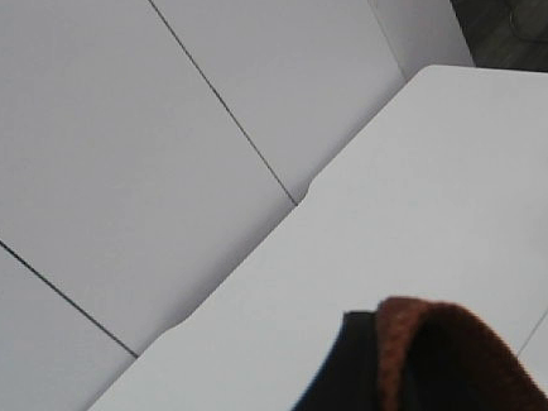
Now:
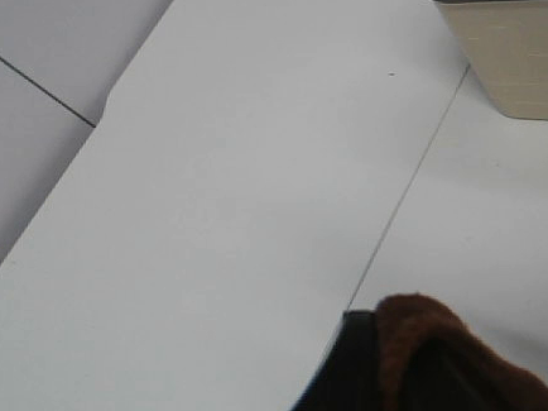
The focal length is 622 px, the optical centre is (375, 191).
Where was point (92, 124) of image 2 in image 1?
[295, 202]
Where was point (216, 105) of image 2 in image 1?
[403, 198]
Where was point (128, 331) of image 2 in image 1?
[313, 360]
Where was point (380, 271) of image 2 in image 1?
[541, 339]
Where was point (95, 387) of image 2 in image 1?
[281, 400]
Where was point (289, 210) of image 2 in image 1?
[462, 283]
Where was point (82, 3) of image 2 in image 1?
[310, 109]
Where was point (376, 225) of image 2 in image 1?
[539, 304]
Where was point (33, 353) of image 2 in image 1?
[229, 367]
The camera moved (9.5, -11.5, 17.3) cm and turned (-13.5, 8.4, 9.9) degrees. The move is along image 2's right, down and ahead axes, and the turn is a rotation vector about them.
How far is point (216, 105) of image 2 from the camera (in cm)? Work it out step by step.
In image 1: (403, 198)
Lens distortion: small
Corrected for the turn = (403, 198) rotated by (13.5, -8.4, -9.9) degrees = (299, 52)
Parallax in x = 299 − 216 = 83 px
Pixels from centre = 299 − 375 = -76 px
Depth = (focal length × move right − pixels from centre × move ahead) / parallax = (622 × 9.5 − (-76) × 17.3) / 83 = (5909 − (-1314.8)) / 83 = 7223.8 / 83 = 87.0 cm
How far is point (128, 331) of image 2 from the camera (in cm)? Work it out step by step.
In image 1: (313, 360)
Lens distortion: small
Corrected for the turn = (313, 360) rotated by (13.5, -8.4, -9.9) degrees = (240, 228)
Parallax in x = 240 − 128 = 112 px
Pixels from centre = 240 − 375 = -135 px
Depth = (focal length × move right − pixels from centre × move ahead) / parallax = (622 × 9.5 − (-135) × 17.3) / 112 = (5909 − (-2335.5)) / 112 = 8244.5 / 112 = 73.6 cm
